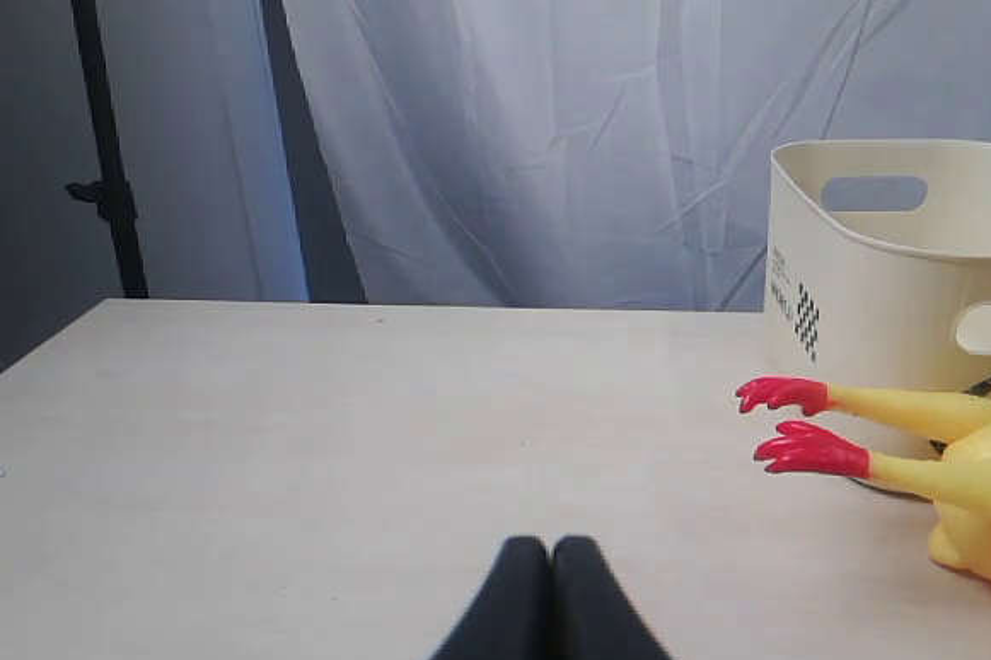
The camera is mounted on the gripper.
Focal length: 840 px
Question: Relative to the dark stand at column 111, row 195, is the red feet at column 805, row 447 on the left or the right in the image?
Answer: right

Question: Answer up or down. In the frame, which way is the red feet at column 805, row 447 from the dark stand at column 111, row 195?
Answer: down

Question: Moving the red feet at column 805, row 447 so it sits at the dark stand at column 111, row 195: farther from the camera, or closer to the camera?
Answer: farther

